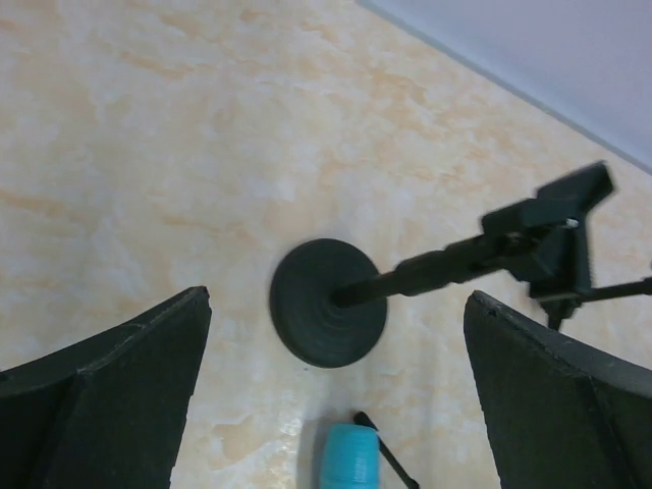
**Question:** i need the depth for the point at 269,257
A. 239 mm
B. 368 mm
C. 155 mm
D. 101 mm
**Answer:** B. 368 mm

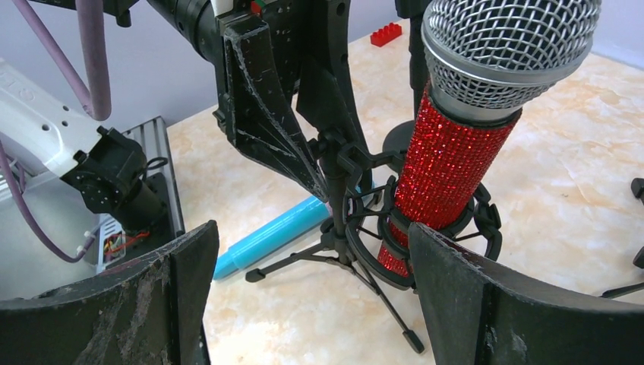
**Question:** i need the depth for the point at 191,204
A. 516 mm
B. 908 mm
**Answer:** A. 516 mm

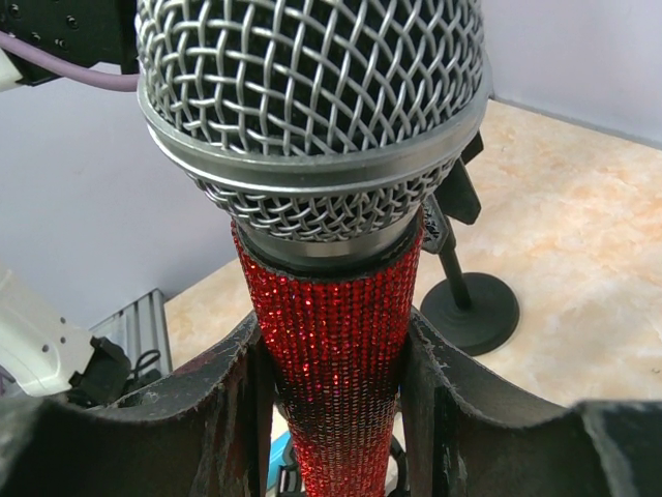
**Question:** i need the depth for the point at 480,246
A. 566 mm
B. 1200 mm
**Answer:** A. 566 mm

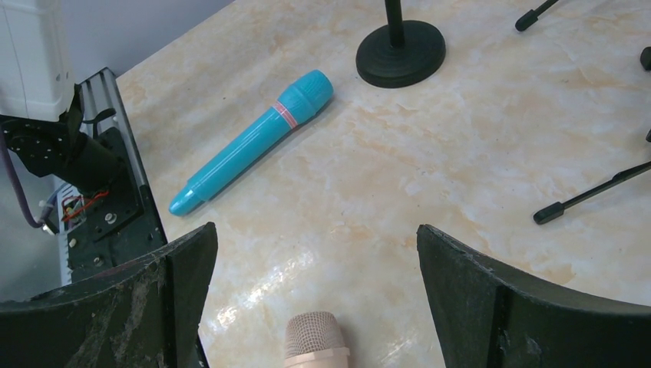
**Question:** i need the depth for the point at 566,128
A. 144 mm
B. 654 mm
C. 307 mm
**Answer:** C. 307 mm

